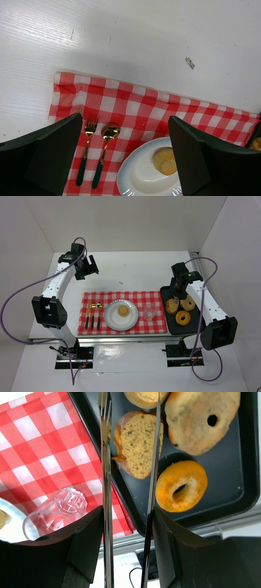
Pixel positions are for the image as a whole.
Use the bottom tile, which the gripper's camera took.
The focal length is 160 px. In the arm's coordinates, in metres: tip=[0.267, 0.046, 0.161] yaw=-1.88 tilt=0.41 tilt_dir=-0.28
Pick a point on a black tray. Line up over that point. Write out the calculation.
Black tray: pixel (244, 473)
Going straight down, the gripper lands at: (132, 466)
Offset right in the picture ≈ 0.206 m
Offset up in the picture ≈ -0.021 m
Picture right, in the arm's axes = (cos(yaw), sin(yaw)) = (cos(-1.88), sin(-1.88)) = (-0.304, -0.953)
Picture up, in the arm's axes = (-sin(yaw), cos(yaw)) = (0.953, -0.304)
Move = offset right × picture right + offset up × picture up = 0.206 × (-0.304, -0.953) + (-0.021) × (0.953, -0.304) = (-0.083, -0.190) m
New position = tip + move = (0.267, 0.046) + (-0.083, -0.190) = (0.184, -0.144) m
Distance to move = √((-0.083)² + (-0.190)²) = 0.207 m
Lined up before the move (within 0.02 m)? 0.207 ≥ 0.02, so no
